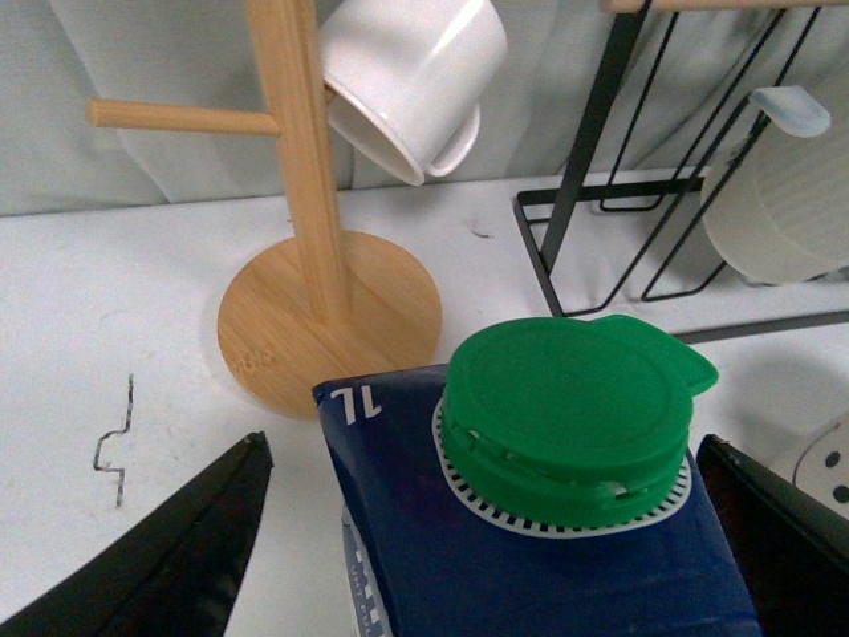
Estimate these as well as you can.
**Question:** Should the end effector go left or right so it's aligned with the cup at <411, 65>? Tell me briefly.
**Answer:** Left, judging by the image.

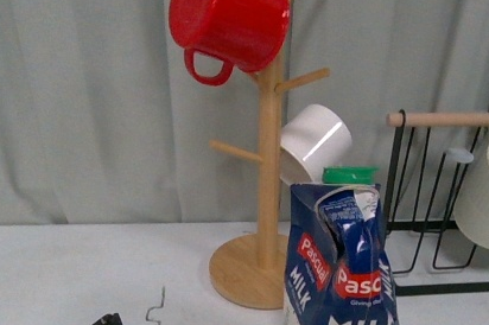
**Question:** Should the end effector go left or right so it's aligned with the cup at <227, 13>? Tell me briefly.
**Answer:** Left, judging by the image.

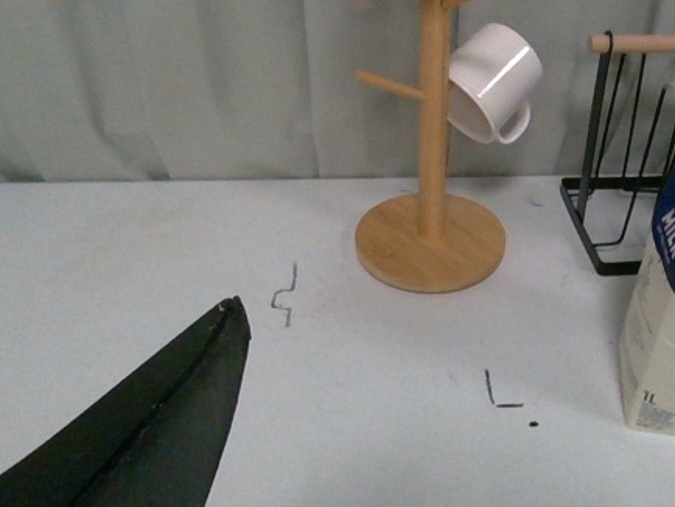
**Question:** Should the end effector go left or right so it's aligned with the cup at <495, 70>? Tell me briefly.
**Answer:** Right, judging by the image.

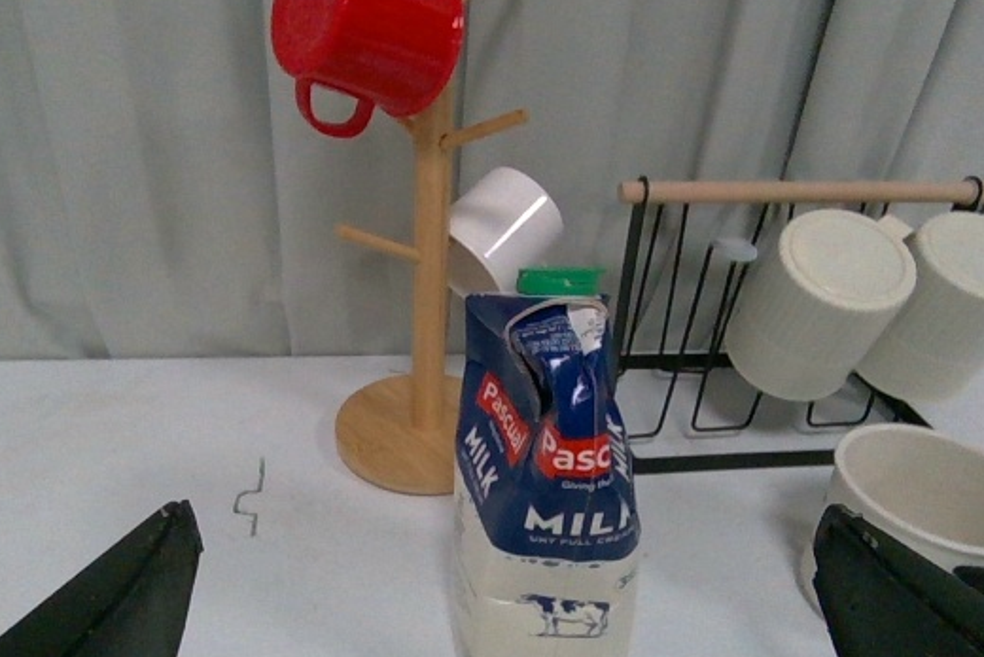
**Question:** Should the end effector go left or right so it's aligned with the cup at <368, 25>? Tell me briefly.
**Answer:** Left, judging by the image.

